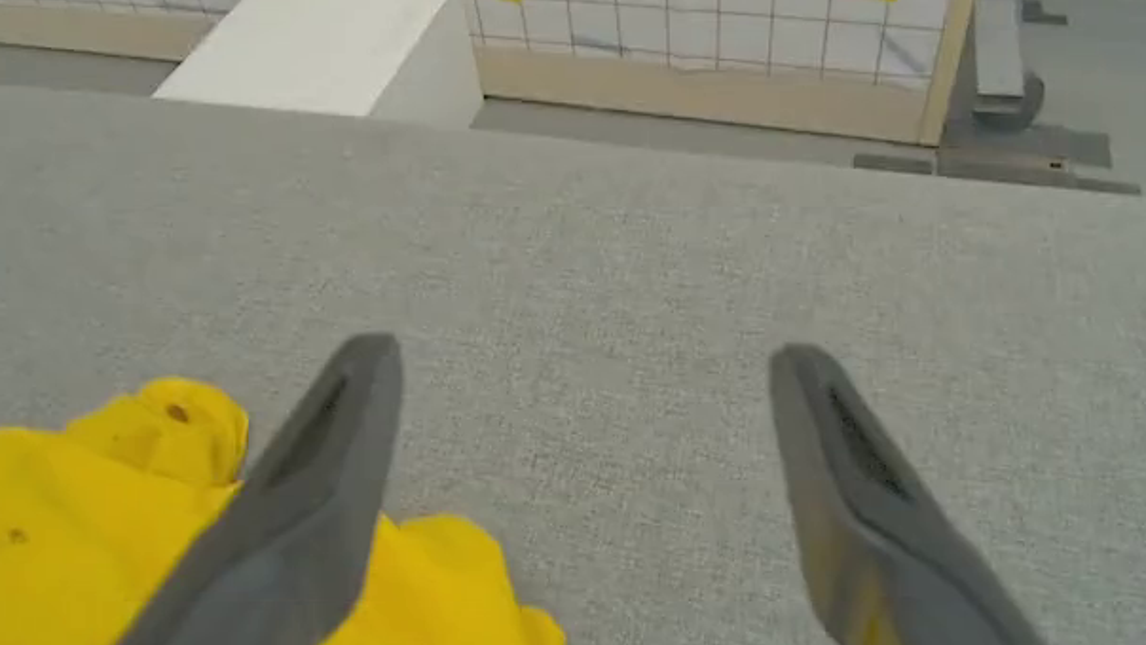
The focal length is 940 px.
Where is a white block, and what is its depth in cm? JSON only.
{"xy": [336, 42], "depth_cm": 87.3}
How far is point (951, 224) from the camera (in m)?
0.353
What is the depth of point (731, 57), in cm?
88.8
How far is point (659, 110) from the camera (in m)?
0.961
